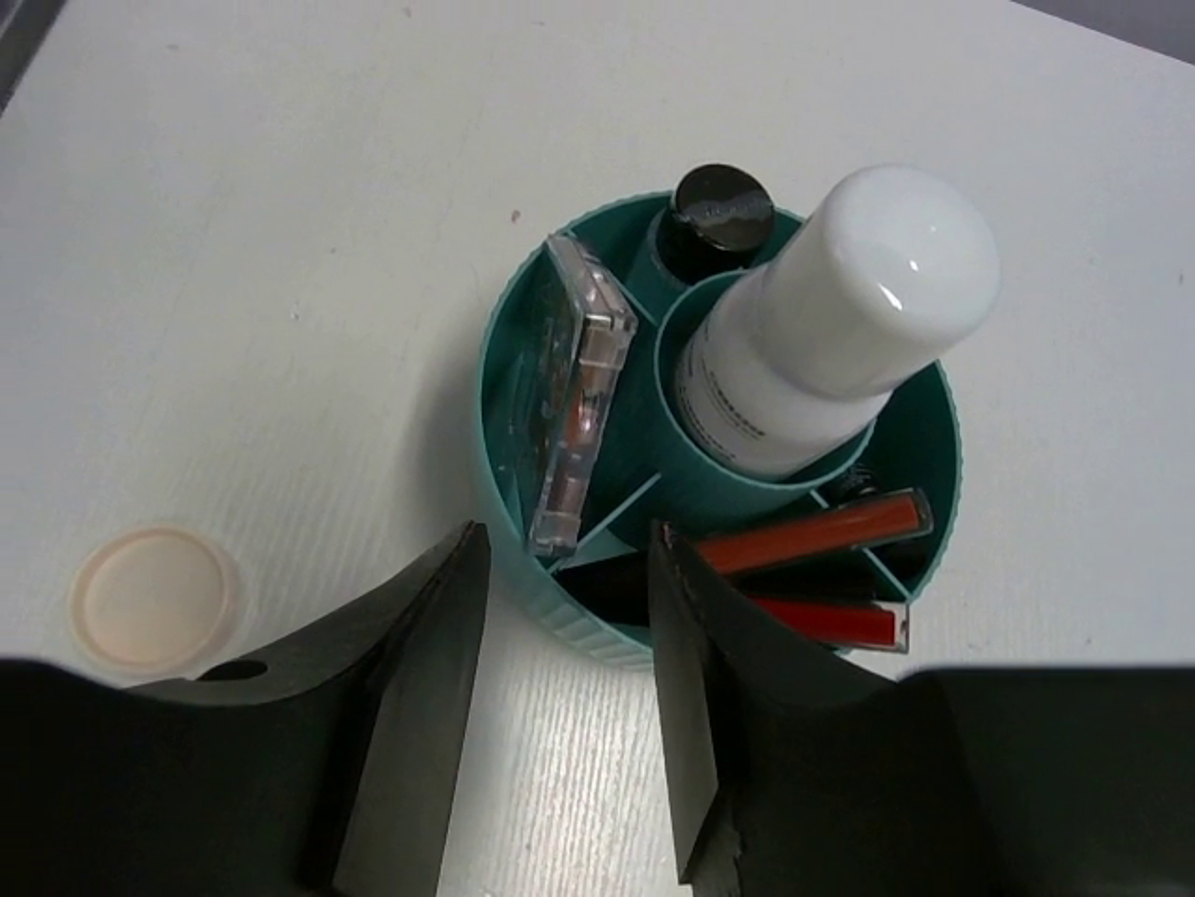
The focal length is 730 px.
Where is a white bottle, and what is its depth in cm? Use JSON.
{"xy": [885, 279], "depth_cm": 12.1}
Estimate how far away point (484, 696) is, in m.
0.263
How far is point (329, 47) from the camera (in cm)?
33.2
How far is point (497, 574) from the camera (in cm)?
27.7
